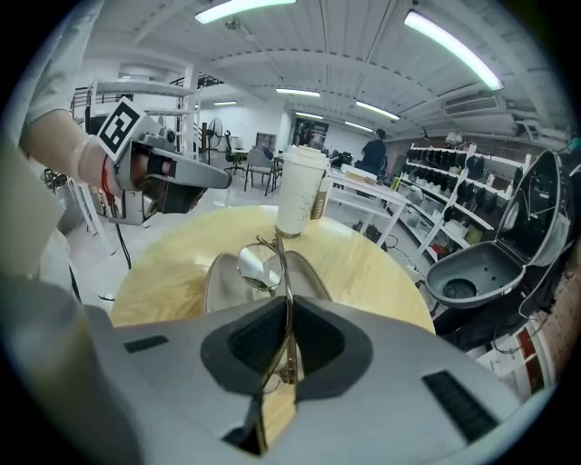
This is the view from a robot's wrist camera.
Looking at this photo, what's the depth of the point at <179, 286>? Answer in a sentence.
The point at <179, 286> sits about 168 millimeters away.
Is it the point at <207, 288> or the point at <163, 241> that's closer to the camera? Answer in a sentence.
The point at <207, 288> is in front.
Camera-to-point at <251, 152> range? Answer in a sentence.
The depth is 1988 millimeters.
Distance of the point at <251, 152> relative to the point at <163, 241>? Tell me briefly.
About 2214 millimeters, straight-line.
How far back from the lens is the point at <178, 216>? Tell me briefly.
1565 millimeters, roughly.
Say which is more distant from the camera: the point at <343, 176> or the point at <359, 271>. Answer in a sentence.
I think the point at <343, 176>.
